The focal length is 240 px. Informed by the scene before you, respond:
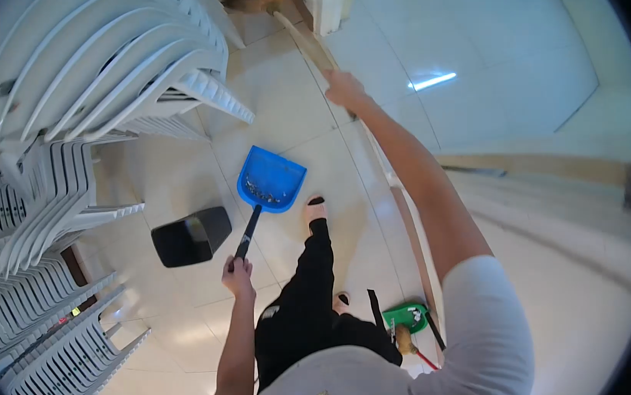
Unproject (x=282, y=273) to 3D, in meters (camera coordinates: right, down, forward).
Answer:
(-0.166, 0.387, 1.143)

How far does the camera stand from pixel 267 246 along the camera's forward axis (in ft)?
3.78

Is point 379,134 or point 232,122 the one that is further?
point 232,122

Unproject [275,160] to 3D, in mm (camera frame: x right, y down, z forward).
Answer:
(-176, -162, 1022)

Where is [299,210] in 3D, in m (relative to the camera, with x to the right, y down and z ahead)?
(-0.081, 0.065, 1.152)

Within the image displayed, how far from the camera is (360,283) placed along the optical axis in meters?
1.18

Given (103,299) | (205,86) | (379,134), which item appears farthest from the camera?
(103,299)

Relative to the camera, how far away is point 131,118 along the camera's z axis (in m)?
0.45

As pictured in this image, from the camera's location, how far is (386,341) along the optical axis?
510mm

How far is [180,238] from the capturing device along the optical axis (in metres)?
0.86

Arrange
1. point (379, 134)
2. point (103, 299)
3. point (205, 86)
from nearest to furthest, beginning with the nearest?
point (379, 134) < point (205, 86) < point (103, 299)

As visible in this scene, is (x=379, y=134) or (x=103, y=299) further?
(x=103, y=299)

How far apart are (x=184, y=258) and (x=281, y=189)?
1.787 feet

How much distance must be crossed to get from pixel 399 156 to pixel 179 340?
5.724 feet

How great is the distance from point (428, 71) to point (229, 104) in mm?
928

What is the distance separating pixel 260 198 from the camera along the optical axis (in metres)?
1.08

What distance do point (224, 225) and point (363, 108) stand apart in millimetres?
961

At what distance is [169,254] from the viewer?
2.712 ft

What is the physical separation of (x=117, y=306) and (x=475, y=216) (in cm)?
216.9

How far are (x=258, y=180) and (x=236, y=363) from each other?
0.82m

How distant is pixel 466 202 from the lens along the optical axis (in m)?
0.45

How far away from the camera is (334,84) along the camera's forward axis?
41.8 cm
